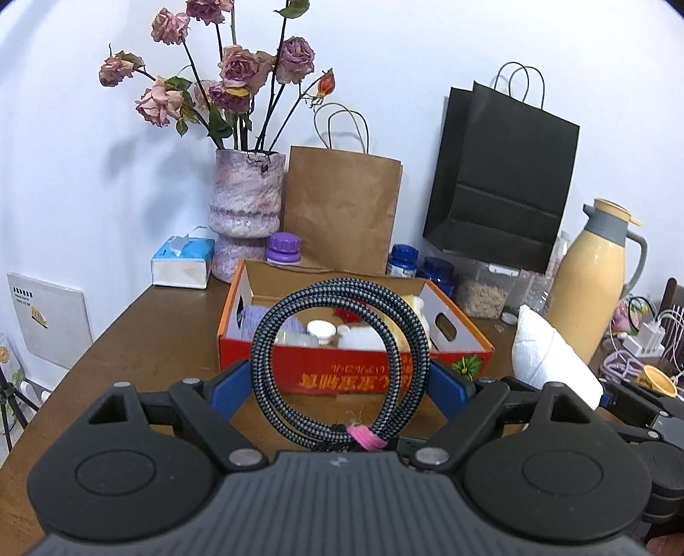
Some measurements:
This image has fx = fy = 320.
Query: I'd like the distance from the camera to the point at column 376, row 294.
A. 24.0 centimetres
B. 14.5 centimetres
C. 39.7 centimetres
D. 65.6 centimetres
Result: B.
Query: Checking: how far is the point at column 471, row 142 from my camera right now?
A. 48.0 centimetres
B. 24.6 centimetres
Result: A.
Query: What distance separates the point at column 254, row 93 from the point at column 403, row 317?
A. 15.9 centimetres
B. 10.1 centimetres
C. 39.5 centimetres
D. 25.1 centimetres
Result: C.
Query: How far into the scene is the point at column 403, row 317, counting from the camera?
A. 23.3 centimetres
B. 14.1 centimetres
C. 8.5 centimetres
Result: B.
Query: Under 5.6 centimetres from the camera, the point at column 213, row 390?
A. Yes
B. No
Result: B.
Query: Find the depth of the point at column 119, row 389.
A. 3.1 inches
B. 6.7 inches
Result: A.
